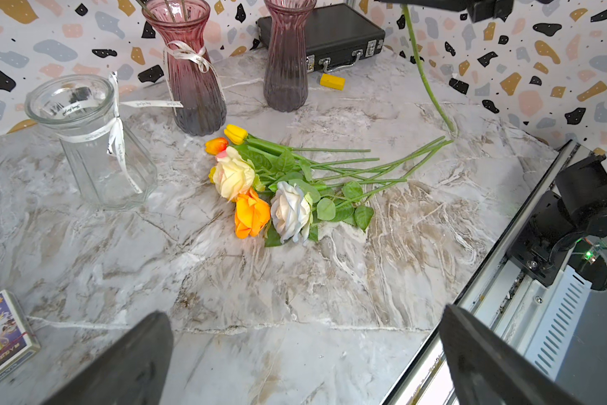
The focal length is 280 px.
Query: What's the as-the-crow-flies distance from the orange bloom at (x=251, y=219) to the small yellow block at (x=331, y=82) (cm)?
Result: 40.3
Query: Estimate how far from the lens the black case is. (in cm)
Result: 73.5
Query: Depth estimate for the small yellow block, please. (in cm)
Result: 69.1
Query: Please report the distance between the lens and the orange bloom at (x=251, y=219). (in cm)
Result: 42.7
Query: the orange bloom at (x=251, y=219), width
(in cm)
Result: 5.1
